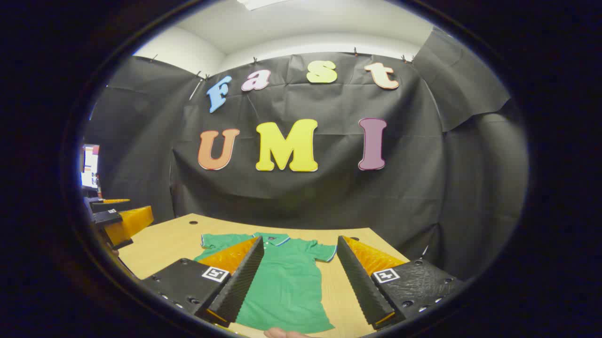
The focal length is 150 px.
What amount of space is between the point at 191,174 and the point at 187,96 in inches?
32.30

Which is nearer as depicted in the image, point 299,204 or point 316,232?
point 316,232

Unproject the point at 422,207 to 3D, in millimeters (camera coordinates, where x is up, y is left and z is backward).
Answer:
(-215, -659, -610)

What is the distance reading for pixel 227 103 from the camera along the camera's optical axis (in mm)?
867

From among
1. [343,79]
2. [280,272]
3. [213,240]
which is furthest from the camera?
[343,79]

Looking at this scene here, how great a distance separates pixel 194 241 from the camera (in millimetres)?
445

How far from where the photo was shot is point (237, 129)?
2.757 ft

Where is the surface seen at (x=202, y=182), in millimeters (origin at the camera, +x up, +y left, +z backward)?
(-68, 644, -822)

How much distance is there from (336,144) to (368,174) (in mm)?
240

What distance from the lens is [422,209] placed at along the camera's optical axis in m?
0.609

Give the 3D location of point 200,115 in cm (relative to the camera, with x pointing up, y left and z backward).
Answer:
(49.6, 76.6, -86.2)

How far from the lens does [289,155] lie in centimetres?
77.8

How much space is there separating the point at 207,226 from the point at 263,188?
15.72 inches

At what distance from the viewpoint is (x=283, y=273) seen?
357 mm

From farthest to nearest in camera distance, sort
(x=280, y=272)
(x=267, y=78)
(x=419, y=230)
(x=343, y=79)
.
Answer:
1. (x=267, y=78)
2. (x=343, y=79)
3. (x=419, y=230)
4. (x=280, y=272)

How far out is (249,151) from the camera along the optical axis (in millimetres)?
814

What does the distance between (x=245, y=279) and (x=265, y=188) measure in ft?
2.400

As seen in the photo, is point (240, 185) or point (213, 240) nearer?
point (213, 240)

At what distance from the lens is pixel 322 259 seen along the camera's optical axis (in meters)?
0.442

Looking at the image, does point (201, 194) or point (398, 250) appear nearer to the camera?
point (398, 250)

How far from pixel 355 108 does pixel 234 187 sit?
842 mm

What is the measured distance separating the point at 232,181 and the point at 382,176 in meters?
0.827

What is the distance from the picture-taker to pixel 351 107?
2.367ft
